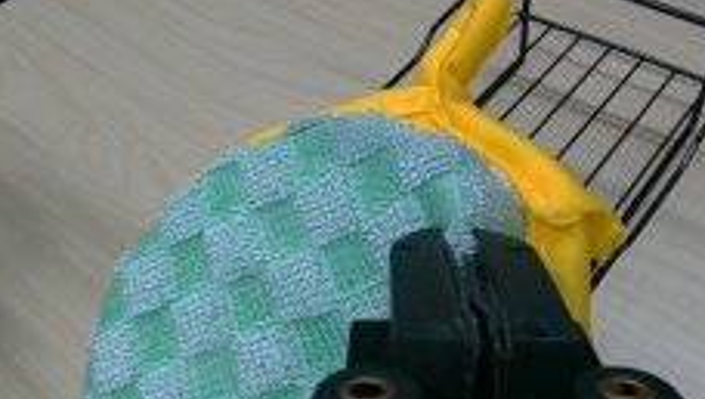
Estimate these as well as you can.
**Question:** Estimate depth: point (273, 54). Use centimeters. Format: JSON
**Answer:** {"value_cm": 44.4}

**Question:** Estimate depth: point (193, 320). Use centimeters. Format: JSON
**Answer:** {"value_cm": 13.8}

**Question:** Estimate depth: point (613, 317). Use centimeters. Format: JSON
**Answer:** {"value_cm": 28.7}

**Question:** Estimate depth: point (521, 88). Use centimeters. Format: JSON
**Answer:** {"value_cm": 38.7}

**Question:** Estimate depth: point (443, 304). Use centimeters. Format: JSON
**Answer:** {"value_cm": 8.2}

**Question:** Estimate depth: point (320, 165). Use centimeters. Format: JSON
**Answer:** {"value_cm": 14.2}

